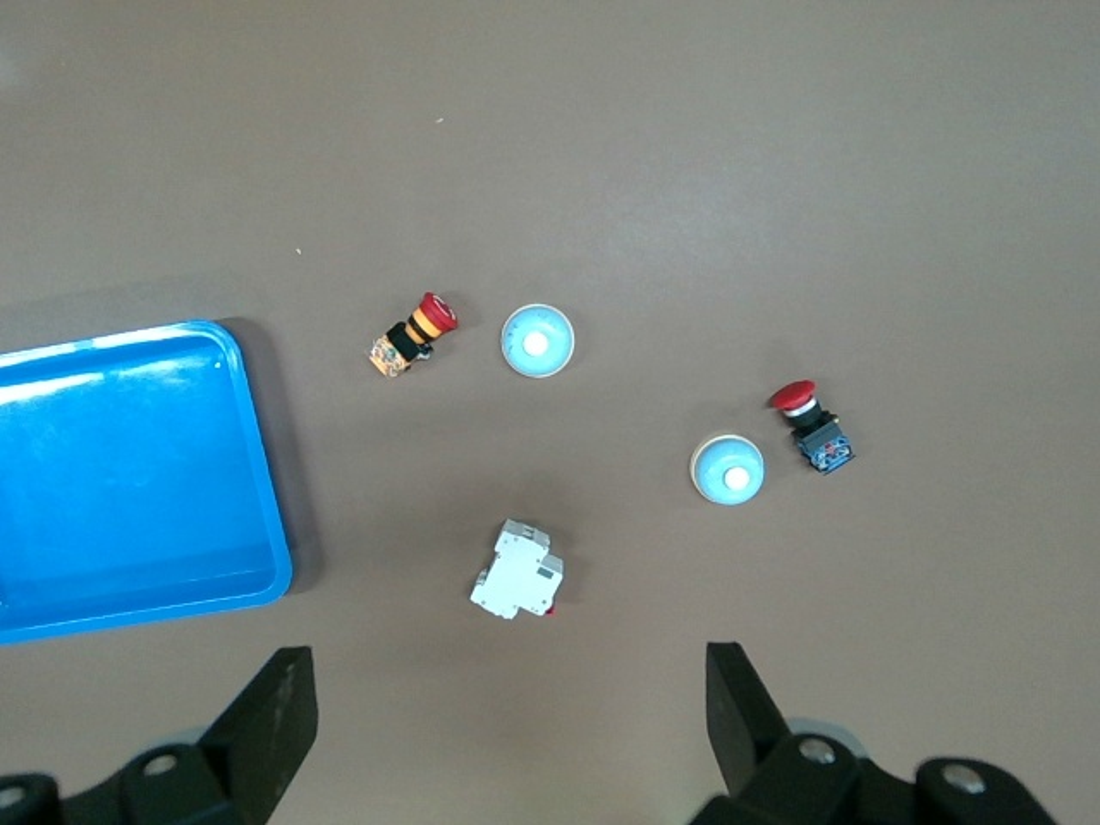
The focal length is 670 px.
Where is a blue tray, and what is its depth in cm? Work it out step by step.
Location: (140, 511)
Edges: (104, 337), (149, 621)
Apparent size = sqrt((149 - 104)^2 + (621 - 337)^2) = 288 px
Physical size ≈ 26.2 cm
Depth = focal length * physical size / apparent size = 670 * 26.2 / 288 = 61.0 cm
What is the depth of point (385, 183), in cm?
57.2
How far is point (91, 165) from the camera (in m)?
0.57
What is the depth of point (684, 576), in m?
0.62
